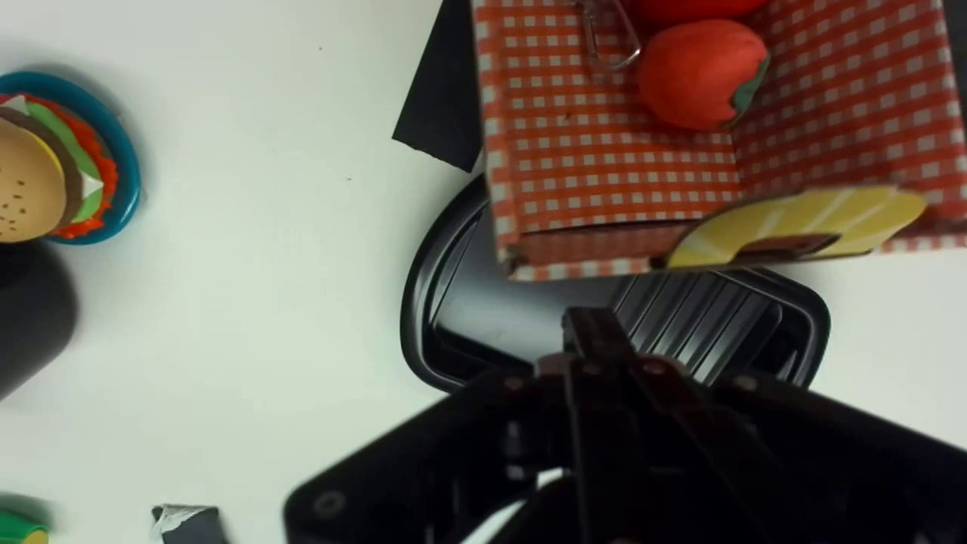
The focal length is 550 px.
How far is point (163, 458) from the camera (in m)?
0.420
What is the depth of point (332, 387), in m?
0.392
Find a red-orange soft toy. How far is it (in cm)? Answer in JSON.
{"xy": [703, 65], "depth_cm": 26.2}
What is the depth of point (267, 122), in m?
0.324
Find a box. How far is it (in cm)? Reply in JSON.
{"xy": [629, 195], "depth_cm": 30.9}
